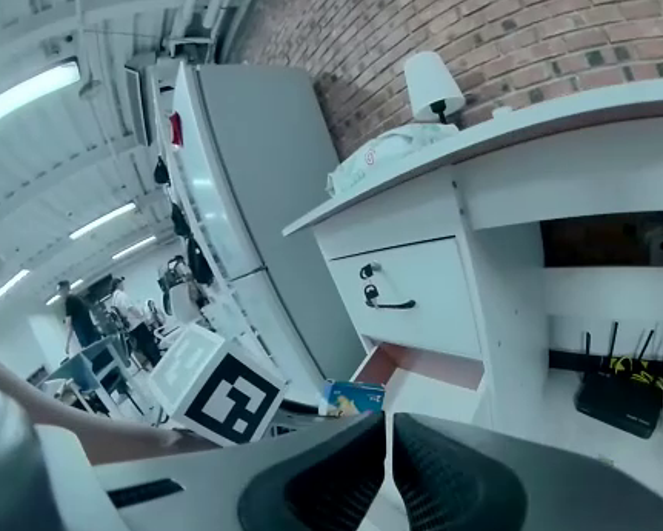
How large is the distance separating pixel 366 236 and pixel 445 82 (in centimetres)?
57.2

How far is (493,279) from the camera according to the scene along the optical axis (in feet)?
0.877

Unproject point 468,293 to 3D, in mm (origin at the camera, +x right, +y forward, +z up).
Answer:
(170, 255, -32)

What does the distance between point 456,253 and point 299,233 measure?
2.471ft

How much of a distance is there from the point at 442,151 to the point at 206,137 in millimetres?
877

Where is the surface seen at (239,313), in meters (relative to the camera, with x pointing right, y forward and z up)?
(-0.543, 1.341, -0.266)

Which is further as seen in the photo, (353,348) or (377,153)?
(353,348)

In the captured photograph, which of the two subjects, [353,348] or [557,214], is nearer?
[557,214]

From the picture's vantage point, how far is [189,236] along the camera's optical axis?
127.9 centimetres

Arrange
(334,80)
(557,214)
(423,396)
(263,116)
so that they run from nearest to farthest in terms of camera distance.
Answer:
(557,214) < (423,396) < (263,116) < (334,80)

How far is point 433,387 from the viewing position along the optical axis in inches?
18.83

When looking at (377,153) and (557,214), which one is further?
(377,153)

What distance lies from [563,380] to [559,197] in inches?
32.02

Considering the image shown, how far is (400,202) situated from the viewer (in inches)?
11.54

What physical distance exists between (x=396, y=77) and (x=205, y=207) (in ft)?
3.104

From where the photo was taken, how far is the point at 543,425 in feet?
1.346

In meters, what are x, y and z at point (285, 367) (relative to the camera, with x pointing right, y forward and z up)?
(-0.266, 1.208, -0.541)

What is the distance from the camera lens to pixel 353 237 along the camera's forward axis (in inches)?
16.15

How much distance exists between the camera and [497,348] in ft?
0.897

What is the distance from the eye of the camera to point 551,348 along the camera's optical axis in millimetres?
554

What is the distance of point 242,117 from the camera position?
841mm

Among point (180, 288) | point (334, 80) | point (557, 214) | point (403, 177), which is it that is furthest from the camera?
point (180, 288)
